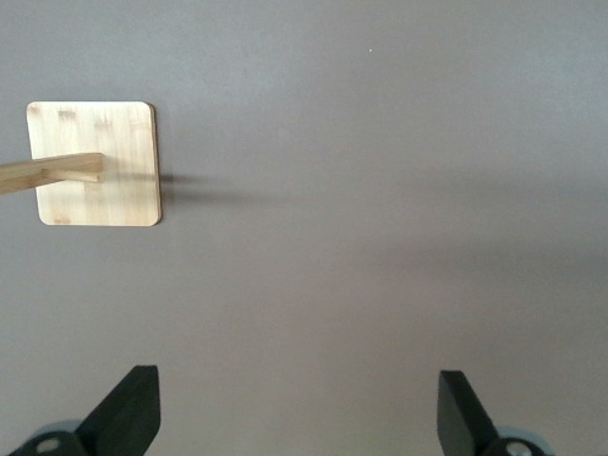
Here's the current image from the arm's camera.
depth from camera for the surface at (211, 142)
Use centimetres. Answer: Roughly 61.7 cm.
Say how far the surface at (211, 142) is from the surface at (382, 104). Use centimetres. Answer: Roughly 22.5 cm.
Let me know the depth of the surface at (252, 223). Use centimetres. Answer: Roughly 63.7 cm.
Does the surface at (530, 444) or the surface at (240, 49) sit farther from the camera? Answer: The surface at (240, 49).
